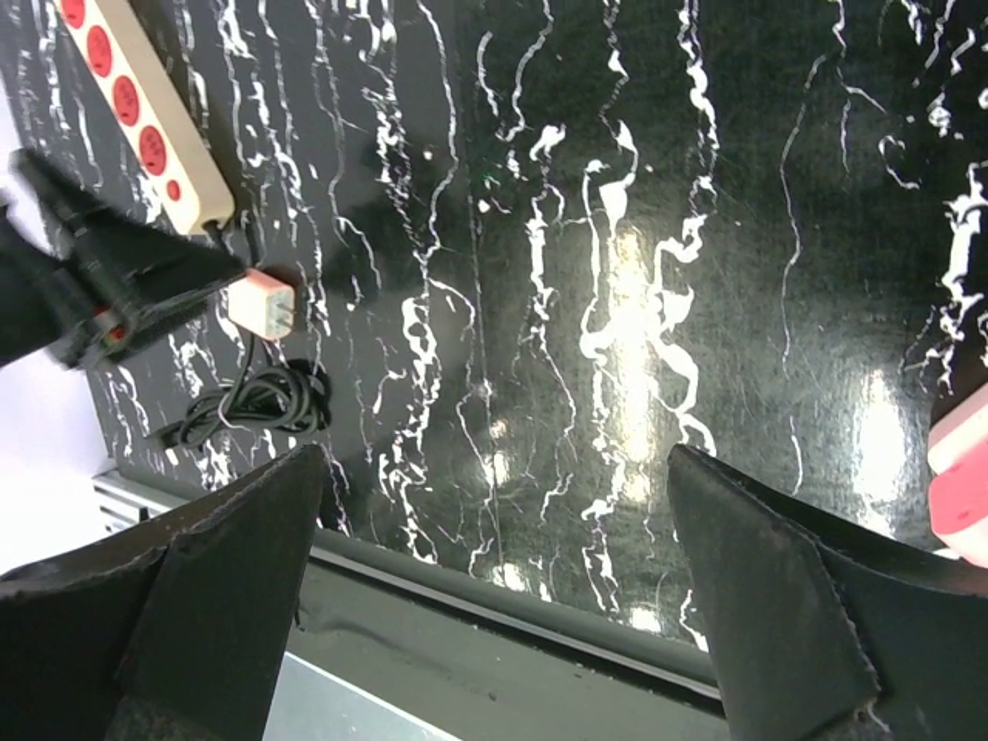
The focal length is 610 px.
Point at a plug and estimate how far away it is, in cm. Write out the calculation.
Location: (258, 300)
Edges: (249, 329), (274, 278)
Size in pixels = √((274 - 249)² + (329 - 278)²) = 57 px
Real size ≈ 4.5 cm
Distance = focal length · real size / size in pixels = 610 · 4.5 / 57 = 48.2 cm
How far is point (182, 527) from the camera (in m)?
0.092
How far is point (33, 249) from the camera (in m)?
0.309
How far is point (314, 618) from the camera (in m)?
0.570
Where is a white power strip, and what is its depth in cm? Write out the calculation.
Location: (118, 53)
Edges: (120, 123), (177, 92)
Size in pixels = √((177 - 120)² + (123 - 92)²) = 65 px
Real size ≈ 5.1 cm
Distance = focal length · real size / size in pixels = 610 · 5.1 / 65 = 47.9 cm
